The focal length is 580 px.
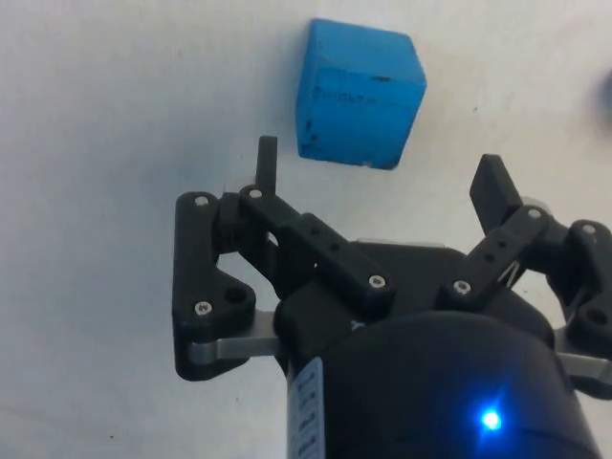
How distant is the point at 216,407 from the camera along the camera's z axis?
516 mm

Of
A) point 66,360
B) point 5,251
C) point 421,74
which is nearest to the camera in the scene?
point 421,74

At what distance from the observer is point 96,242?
381mm

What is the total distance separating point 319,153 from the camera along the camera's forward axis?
0.920ft

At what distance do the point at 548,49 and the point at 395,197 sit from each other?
0.383 feet

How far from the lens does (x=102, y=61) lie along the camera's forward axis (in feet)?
0.98

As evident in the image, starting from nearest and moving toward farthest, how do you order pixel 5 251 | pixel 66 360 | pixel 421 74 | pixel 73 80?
pixel 421 74 → pixel 73 80 → pixel 5 251 → pixel 66 360

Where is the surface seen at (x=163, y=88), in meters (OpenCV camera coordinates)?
(-0.076, -0.080, 0.309)

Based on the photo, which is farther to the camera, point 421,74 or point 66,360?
point 66,360

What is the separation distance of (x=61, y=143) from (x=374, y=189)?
183mm

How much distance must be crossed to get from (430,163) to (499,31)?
0.272 ft

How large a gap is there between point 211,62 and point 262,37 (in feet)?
0.10

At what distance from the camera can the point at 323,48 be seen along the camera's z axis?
26.1 cm

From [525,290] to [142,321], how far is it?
283mm

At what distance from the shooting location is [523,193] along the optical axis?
0.36m

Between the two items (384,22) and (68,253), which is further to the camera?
(68,253)

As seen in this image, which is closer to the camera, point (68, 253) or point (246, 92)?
point (246, 92)

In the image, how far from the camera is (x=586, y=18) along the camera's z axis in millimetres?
292

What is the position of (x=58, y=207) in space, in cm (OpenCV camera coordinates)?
(-15.3, -2.0, 36.1)

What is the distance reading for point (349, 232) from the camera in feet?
1.25

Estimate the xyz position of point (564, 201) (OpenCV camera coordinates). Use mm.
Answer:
(162, -24, 370)

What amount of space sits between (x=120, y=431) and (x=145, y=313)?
172 millimetres

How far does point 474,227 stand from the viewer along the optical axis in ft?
1.25
